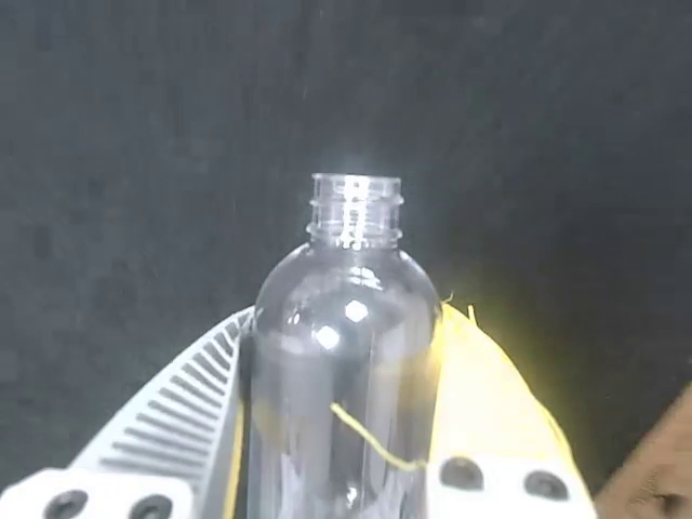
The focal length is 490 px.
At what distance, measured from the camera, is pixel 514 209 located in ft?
0.634

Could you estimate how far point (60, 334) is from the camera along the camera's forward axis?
0.619ft

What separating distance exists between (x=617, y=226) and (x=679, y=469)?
0.106 meters

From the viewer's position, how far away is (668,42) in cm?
19.2

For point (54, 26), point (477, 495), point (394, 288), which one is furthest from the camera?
point (54, 26)

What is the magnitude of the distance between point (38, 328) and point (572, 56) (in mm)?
229

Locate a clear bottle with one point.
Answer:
(348, 368)

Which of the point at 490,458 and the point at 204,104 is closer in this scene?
the point at 490,458

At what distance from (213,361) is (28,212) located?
12.5cm

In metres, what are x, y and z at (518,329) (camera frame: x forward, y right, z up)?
(0.198, 0.074, -0.030)

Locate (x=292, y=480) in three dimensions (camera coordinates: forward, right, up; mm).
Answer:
(98, -8, -45)

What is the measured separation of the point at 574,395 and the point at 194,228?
0.167m

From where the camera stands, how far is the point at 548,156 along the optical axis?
0.633ft

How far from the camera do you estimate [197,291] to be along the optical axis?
19.0cm

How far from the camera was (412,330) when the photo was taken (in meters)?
0.099

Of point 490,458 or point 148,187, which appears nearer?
point 490,458

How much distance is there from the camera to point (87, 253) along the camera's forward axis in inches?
7.34

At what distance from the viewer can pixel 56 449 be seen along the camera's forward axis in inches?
7.57
